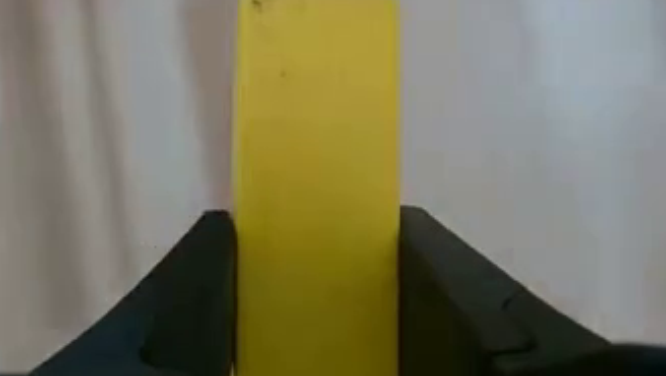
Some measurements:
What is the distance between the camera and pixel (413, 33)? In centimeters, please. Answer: 25.7
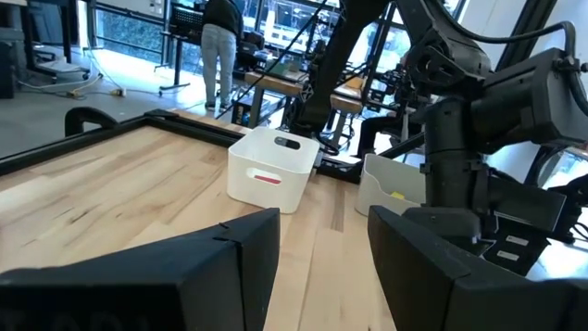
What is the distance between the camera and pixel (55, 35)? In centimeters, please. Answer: 366.8
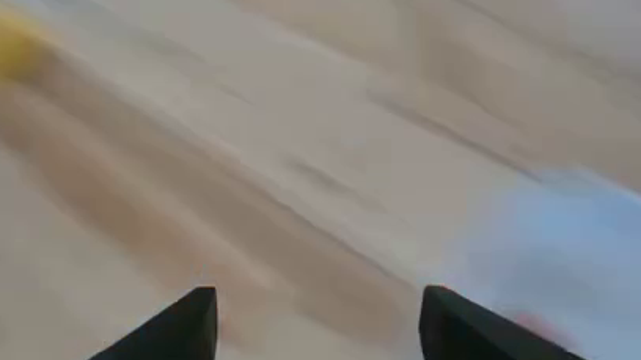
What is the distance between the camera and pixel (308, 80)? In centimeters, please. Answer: 31.5
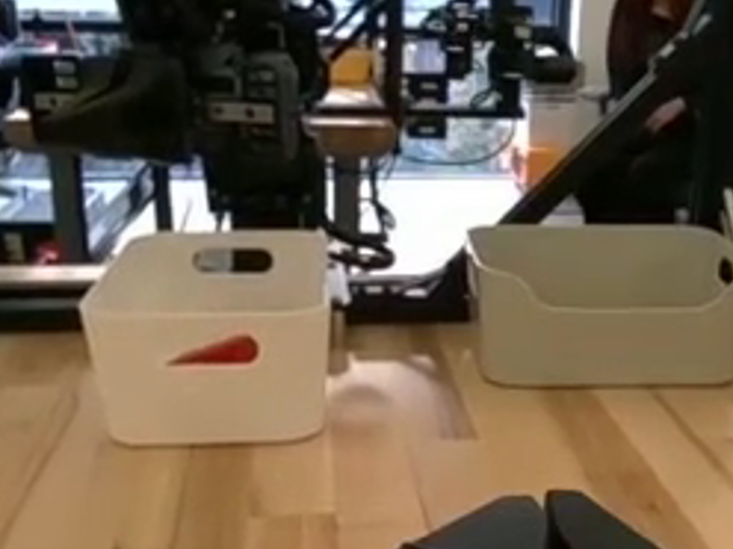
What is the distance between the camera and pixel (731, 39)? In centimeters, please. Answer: 73.2
